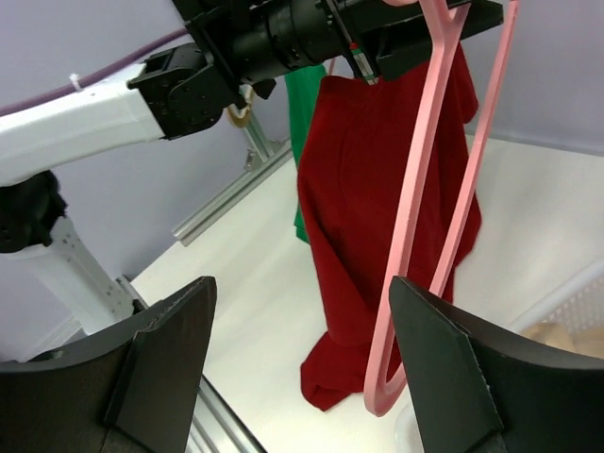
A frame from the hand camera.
Laterally, the white basket at pixel x=576, y=306 lies away from the gripper tips by 303 mm right.
The approach depth from the fingertips to the white basket at pixel x=576, y=306 is about 115 mm.
